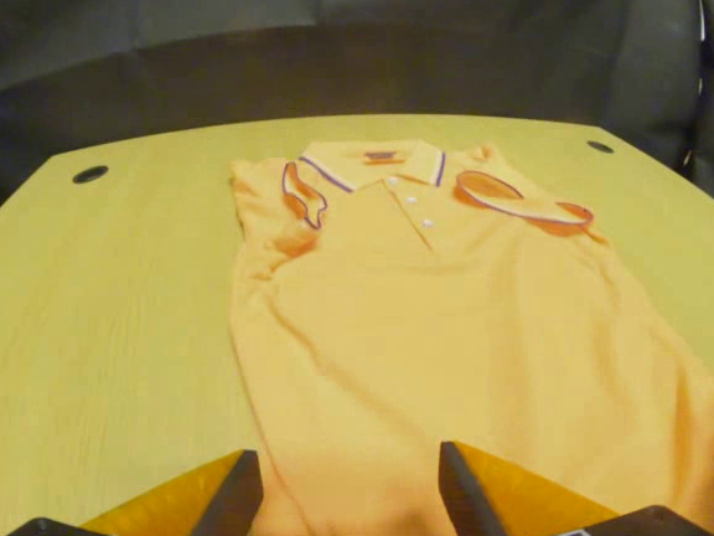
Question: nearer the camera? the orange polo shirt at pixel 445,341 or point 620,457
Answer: point 620,457

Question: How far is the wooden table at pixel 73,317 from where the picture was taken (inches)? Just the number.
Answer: 11.0

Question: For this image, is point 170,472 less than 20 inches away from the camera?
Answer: yes

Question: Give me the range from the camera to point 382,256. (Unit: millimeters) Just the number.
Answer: 343

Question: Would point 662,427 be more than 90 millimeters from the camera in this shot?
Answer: yes

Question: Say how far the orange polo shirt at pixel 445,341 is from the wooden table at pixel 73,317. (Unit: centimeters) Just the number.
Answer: 30.9

